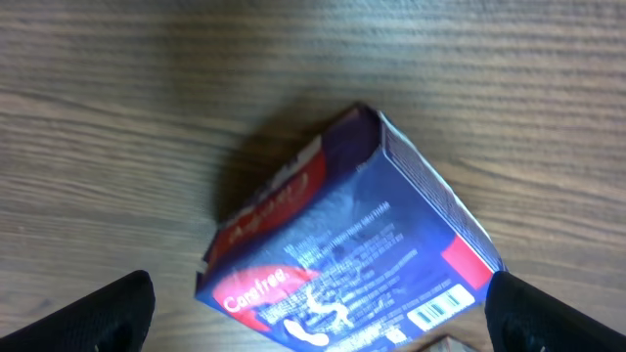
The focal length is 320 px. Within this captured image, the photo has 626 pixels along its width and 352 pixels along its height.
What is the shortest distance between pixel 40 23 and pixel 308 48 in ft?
0.40

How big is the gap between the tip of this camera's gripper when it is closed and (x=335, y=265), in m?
0.05

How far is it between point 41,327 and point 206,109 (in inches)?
4.78

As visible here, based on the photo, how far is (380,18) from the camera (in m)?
0.15

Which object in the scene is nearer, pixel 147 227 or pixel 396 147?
pixel 396 147

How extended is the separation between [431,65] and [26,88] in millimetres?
203

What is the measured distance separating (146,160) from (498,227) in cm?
22.7

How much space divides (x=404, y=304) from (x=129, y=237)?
0.578 ft

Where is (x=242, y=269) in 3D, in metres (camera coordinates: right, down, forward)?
(-0.034, 0.043, 0.148)

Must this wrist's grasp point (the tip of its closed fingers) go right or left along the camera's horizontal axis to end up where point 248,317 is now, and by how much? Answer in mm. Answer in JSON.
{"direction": "left", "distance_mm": 33}

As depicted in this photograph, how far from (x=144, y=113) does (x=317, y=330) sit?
0.15 meters

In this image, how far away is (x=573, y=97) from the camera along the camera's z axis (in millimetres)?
168

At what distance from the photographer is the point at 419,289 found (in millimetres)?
156

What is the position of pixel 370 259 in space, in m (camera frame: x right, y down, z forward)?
(0.025, 0.037, 0.144)

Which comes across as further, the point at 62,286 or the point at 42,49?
the point at 62,286

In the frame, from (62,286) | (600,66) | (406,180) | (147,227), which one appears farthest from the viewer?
(62,286)

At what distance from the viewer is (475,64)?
15.8cm

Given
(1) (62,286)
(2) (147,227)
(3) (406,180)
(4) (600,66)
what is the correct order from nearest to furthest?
(3) (406,180), (4) (600,66), (2) (147,227), (1) (62,286)

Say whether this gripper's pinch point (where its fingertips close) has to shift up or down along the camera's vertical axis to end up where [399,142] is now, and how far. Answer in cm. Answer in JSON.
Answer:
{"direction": "up", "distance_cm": 4.9}

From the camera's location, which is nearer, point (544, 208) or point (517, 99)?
point (517, 99)

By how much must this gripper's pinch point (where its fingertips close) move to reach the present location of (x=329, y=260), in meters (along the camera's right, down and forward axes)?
(0.008, 0.004, 0.049)

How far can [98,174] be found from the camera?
0.18m

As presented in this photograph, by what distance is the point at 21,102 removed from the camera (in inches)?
6.34

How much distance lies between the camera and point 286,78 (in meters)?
0.16

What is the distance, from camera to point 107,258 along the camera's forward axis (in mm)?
217

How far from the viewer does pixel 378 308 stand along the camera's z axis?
0.530 feet

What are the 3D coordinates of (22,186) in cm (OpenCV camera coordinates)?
(-17.3, 0.5, 18.6)
